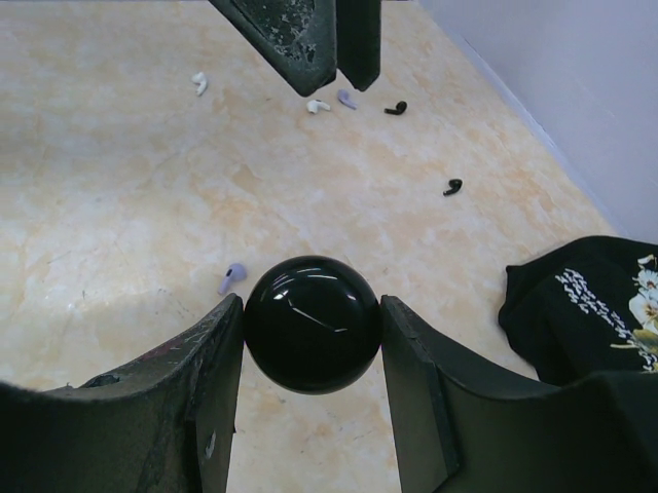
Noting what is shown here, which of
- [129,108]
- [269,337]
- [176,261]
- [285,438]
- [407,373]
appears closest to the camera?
[407,373]

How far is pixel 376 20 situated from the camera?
0.179m

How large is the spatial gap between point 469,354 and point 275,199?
1.163 ft

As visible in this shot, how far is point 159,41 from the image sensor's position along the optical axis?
1.655 ft

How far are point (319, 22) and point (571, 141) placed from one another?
24.48 inches

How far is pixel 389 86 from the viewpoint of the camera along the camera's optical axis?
1.907 ft

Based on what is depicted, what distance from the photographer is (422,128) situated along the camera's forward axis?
0.553 m

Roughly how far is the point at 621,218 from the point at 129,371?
65.7cm

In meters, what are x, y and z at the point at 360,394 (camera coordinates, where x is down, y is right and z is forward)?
(0.125, 0.027, 0.345)

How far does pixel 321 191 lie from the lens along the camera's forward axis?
44.8cm

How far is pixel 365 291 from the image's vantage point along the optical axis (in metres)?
0.138

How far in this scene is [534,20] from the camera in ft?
1.956

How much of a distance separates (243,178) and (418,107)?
294 mm

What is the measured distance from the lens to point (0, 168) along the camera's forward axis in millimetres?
363

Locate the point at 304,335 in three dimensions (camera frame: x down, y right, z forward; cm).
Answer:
(2.8, -0.8, 13.2)

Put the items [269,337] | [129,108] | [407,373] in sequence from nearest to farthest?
1. [407,373]
2. [269,337]
3. [129,108]

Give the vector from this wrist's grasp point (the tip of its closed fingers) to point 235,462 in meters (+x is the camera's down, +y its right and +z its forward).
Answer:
(0.137, -0.065, 0.147)

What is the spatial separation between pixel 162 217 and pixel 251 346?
28.4cm

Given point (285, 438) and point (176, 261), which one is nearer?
point (285, 438)

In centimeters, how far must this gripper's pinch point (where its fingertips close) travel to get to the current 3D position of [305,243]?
26.1

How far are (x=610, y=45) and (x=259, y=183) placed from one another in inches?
19.28

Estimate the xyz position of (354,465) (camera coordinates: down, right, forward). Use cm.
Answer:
(17.0, 2.0, 31.5)

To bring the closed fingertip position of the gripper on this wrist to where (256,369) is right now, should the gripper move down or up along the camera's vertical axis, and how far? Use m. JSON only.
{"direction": "down", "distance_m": 0.079}

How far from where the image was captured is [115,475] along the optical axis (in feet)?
0.192

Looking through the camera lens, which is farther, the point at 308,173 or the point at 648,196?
the point at 648,196

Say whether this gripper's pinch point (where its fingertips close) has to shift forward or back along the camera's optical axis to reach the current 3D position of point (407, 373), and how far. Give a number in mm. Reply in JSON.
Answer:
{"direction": "back", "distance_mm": 45}
